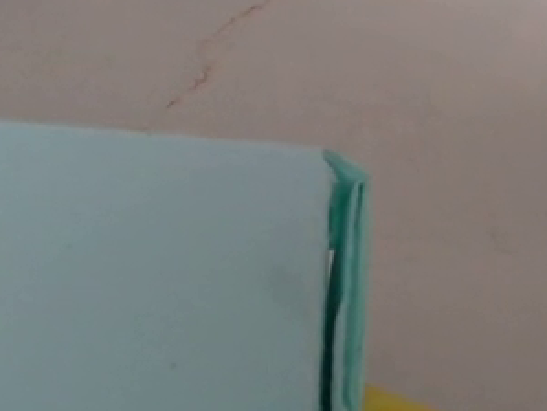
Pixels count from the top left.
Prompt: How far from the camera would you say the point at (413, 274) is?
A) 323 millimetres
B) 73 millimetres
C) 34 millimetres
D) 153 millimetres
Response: D

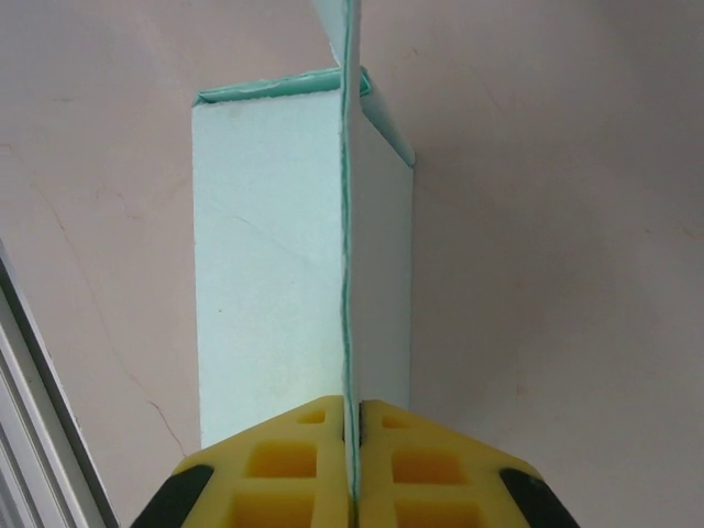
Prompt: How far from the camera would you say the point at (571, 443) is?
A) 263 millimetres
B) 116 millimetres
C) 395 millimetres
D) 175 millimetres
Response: D

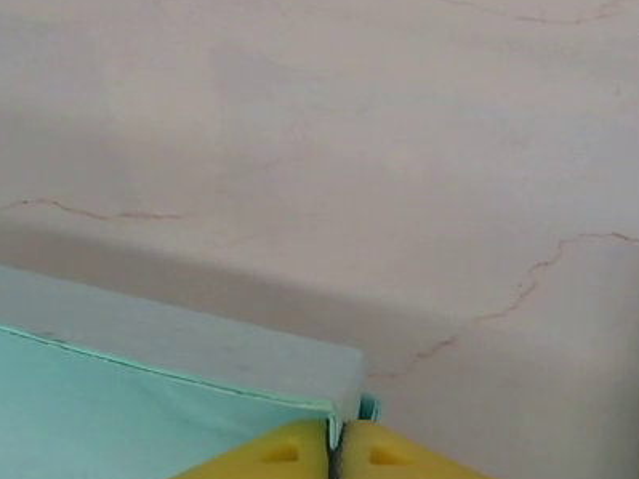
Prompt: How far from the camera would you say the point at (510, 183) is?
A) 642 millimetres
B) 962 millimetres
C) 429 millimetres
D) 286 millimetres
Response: D

